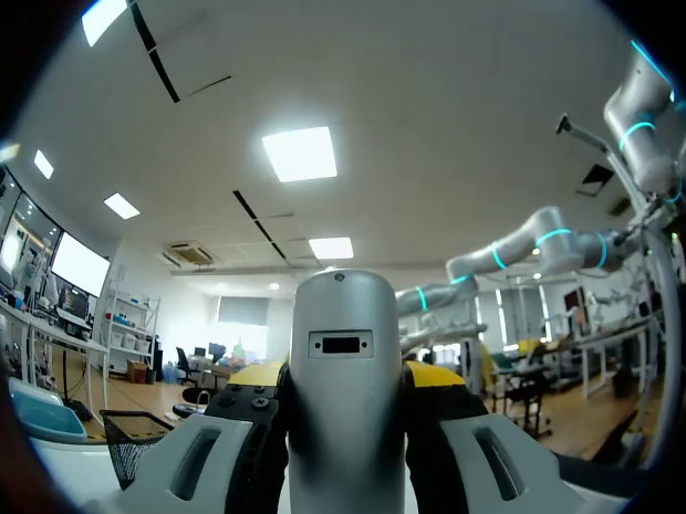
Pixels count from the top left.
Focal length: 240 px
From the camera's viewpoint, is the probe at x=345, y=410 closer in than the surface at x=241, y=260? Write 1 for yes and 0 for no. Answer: 1
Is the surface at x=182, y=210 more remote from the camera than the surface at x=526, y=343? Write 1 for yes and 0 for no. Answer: 0
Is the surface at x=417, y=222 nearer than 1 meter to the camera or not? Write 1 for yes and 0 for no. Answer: 0
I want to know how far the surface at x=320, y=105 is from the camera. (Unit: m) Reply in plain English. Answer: In this image, the depth of the surface at x=320, y=105 is roughly 1.55 meters.
